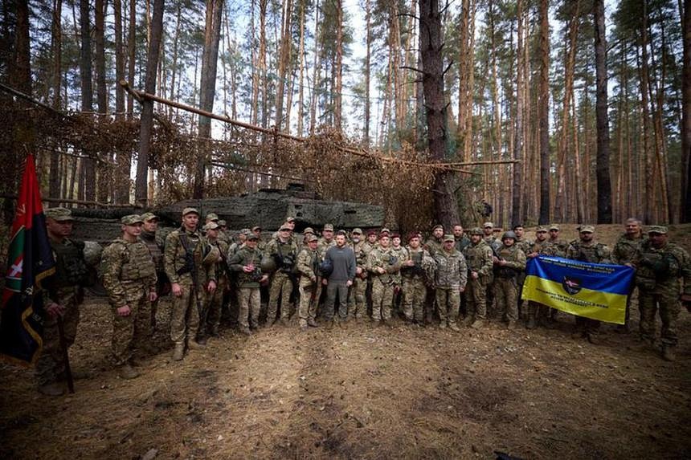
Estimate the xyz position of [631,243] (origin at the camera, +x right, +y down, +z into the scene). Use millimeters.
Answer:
(5956, 284, 5980)

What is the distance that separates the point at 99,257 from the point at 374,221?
6.46 meters

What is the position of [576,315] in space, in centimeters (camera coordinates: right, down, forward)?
(484, 180, 603)

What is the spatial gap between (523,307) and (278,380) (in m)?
6.22

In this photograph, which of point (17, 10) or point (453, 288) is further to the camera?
point (17, 10)

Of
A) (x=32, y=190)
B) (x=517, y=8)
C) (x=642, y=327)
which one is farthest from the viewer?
(x=517, y=8)

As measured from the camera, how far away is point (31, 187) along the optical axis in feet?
10.9

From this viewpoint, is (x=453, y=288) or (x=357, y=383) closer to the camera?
(x=357, y=383)

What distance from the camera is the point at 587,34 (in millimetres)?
18516

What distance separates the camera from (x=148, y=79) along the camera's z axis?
826cm

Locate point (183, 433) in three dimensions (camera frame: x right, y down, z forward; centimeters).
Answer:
(-169, 212, 301)

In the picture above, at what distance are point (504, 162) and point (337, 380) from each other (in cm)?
794

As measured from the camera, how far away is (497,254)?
6.69 meters

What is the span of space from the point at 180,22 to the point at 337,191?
20551 millimetres

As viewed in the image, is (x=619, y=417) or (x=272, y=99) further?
(x=272, y=99)

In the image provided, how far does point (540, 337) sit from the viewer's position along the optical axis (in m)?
5.93

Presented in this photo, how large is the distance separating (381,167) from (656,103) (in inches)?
766

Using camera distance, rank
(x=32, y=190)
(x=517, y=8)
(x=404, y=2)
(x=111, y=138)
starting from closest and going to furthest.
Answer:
(x=32, y=190), (x=111, y=138), (x=517, y=8), (x=404, y=2)

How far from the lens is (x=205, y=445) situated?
284 centimetres

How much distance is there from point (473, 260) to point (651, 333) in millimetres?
3231

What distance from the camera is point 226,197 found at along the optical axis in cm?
864

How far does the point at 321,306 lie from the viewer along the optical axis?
294 inches

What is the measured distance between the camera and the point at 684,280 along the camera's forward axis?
193 inches
